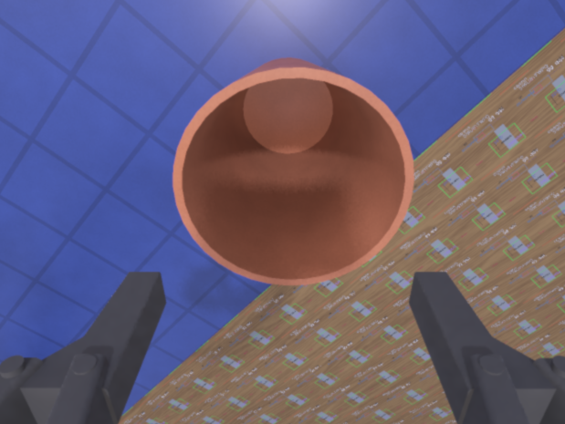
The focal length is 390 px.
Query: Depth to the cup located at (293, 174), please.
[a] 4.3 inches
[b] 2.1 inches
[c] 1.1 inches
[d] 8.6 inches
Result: d
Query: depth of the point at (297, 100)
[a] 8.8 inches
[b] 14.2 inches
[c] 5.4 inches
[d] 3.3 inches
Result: a
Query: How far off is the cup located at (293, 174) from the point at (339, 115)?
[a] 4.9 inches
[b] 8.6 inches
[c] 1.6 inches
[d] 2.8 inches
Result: c
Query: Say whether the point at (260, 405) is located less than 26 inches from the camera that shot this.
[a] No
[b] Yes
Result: a
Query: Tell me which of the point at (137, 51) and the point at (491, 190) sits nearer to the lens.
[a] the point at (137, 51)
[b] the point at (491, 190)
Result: a
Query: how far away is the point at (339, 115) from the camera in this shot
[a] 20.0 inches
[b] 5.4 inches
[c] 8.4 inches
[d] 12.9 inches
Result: c
